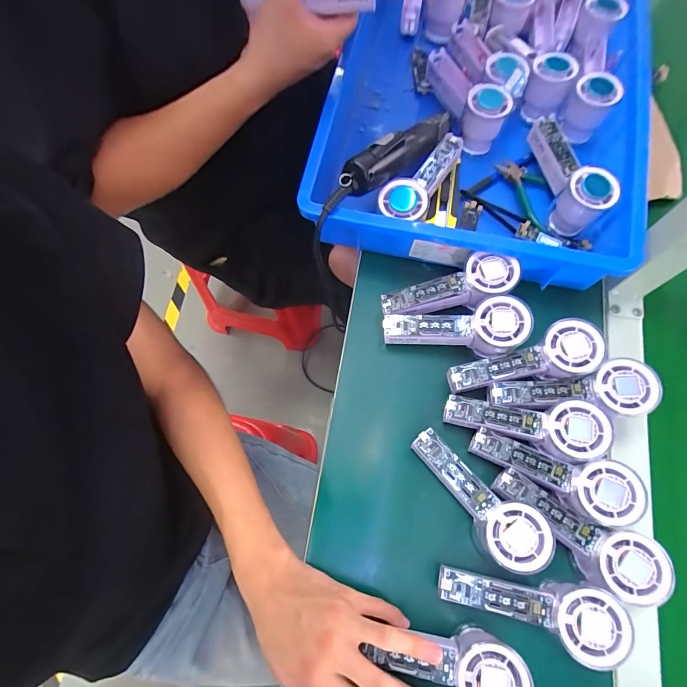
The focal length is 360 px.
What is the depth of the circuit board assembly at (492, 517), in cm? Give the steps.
Opposite edges: (416, 436), (547, 567)
Actual span across the line of sight ≈ 17.4 cm
Span in pixels = √((547 - 416)² + (567 - 436)²) = 185 px
Distance from the camera = focal length · actual span / span in pixels = 360 · 17.4 / 185 = 33.9 cm
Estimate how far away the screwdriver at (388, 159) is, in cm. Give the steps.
Opposite edges: (339, 184), (449, 128)
Actual span across the line of sight ≈ 14.1 cm
Span in pixels = √((449 - 339)² + (184 - 128)²) = 123 px
Distance from the camera = focal length · actual span / span in pixels = 360 · 14.1 / 123 = 41.3 cm
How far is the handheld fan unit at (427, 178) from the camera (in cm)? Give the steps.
Opposite edges: (448, 132), (393, 218)
Actual span across the line of sight ≈ 11.8 cm
Span in pixels = √((448 - 393)² + (218 - 132)²) = 102 px
Distance from the camera = focal length · actual span / span in pixels = 360 · 11.8 / 102 = 41.6 cm
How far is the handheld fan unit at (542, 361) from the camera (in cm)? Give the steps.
Opposite edges: (449, 369), (604, 349)
Actual span across the line of sight ≈ 16.3 cm
Span in pixels = √((604 - 449)² + (369 - 349)²) = 156 px
Distance from the camera = focal length · actual span / span in pixels = 360 · 16.3 / 156 = 37.6 cm
